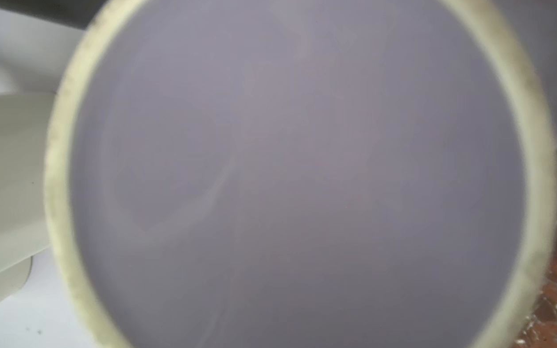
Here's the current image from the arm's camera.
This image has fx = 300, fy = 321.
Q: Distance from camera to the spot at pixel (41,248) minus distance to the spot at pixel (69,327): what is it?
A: -2.4 inches
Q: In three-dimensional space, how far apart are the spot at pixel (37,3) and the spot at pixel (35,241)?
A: 3.9 inches
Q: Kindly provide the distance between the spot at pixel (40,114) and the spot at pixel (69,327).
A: 5.8 inches
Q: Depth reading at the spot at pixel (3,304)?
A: 8.4 inches
